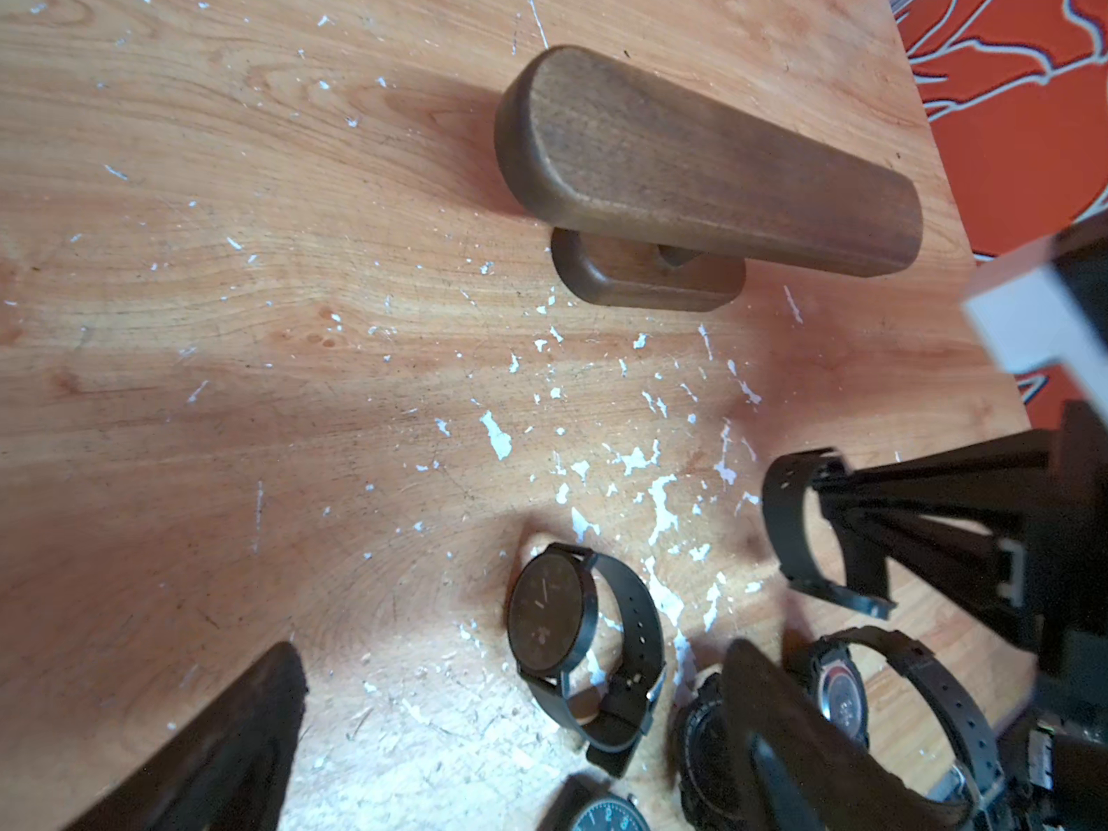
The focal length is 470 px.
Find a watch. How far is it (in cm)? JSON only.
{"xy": [554, 599], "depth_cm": 16.9}
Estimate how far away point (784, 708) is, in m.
0.07
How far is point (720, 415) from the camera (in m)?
0.27
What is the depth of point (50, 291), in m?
0.14
